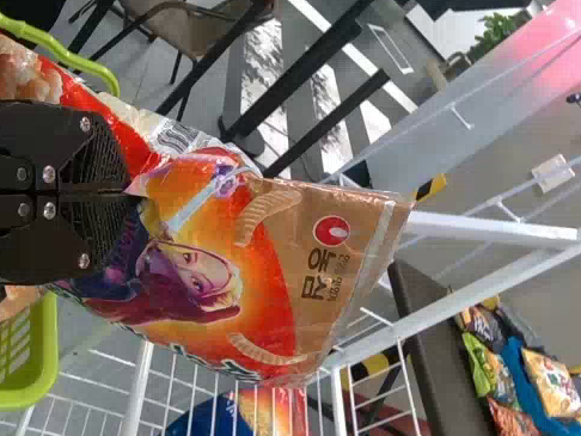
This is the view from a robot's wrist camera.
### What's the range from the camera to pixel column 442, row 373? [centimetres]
Somewhere near 117.6 centimetres.

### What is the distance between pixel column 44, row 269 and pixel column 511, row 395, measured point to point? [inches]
approx 55.0 inches

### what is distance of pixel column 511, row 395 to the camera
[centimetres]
Close to 127.5 centimetres.

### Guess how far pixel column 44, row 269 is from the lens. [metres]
Pixel column 44, row 269 sits about 0.128 metres away.

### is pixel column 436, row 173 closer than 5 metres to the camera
Yes

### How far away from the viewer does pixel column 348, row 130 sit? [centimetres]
Maybe 391.8 centimetres.

